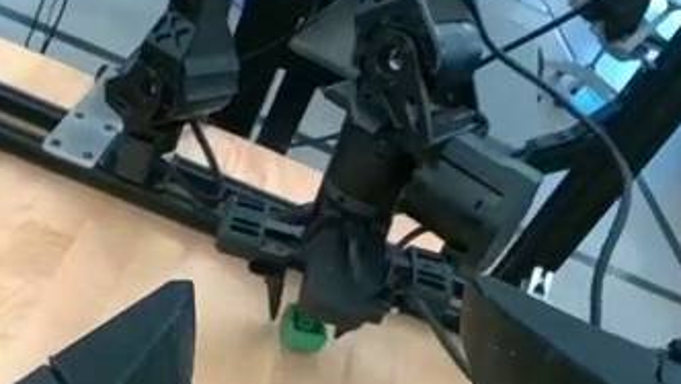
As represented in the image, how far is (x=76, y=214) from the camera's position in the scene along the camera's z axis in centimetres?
55.2

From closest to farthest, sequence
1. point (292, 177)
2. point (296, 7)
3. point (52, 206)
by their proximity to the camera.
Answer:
1. point (52, 206)
2. point (292, 177)
3. point (296, 7)

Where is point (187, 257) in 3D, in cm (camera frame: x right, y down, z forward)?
(-13.5, 5.8, 57.3)

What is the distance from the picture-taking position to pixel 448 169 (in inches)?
16.22

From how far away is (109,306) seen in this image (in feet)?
1.626

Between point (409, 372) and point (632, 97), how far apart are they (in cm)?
28.4

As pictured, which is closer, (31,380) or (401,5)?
(31,380)

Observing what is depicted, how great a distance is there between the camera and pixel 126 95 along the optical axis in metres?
0.558

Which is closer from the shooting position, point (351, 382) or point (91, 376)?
point (91, 376)

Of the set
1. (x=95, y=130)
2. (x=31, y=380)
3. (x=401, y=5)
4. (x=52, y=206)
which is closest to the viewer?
(x=31, y=380)

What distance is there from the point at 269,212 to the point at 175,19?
0.175 metres

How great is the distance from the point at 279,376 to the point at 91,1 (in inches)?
98.94

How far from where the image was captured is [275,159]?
0.743m

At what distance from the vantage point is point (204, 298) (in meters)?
0.545

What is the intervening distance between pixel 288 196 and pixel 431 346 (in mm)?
207

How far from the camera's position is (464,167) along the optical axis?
0.409 metres

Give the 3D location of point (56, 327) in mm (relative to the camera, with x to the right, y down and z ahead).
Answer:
(-205, 98, 460)

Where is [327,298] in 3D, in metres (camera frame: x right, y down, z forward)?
(-0.010, 0.070, 0.439)

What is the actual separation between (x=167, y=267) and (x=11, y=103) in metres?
0.228

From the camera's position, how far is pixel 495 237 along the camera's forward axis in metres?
0.402

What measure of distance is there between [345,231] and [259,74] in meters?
0.522

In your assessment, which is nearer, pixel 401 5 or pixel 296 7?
pixel 401 5

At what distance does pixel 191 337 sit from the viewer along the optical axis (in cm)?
9.9
